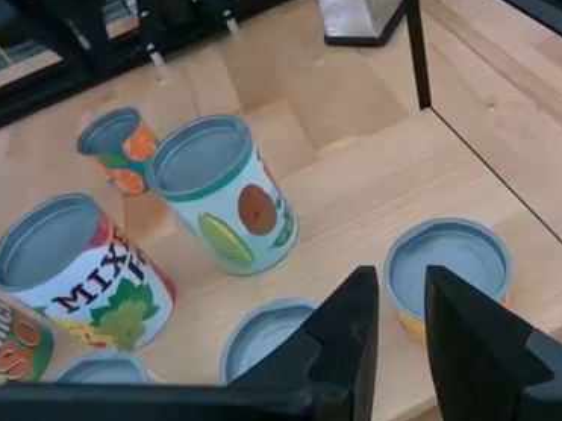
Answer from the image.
what is distance of pixel (209, 108) to the camera
Use cm.
55.7 centimetres
From pixel (329, 159), how far is the can at pixel (74, 273), in cm?
19.0 centimetres
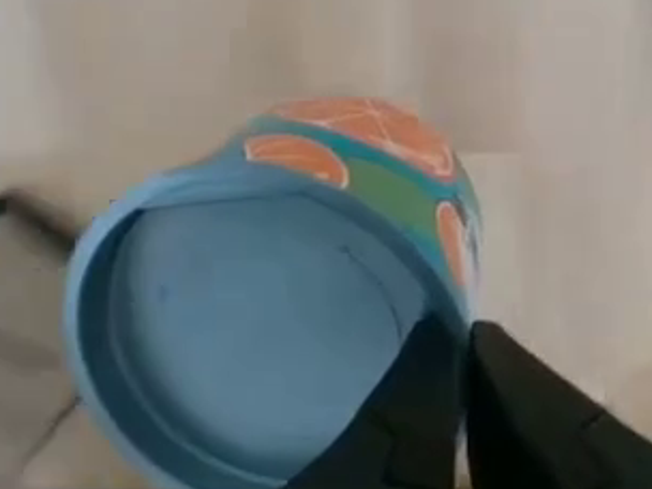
what is distance of the can at pixel (269, 294) to the camera
Use cm.
10.7 centimetres
From the can at pixel (269, 294), how far is pixel (425, 84), in cm?
18.4 centimetres
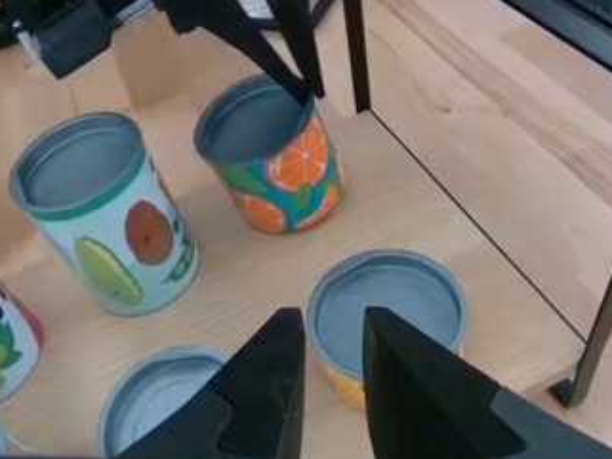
what is distance of the cans at pixel (105, 208) to the camera
Use cm.
26.1 centimetres
From the cans at pixel (105, 208), how far is pixel (338, 322), in cm?
11.1 centimetres
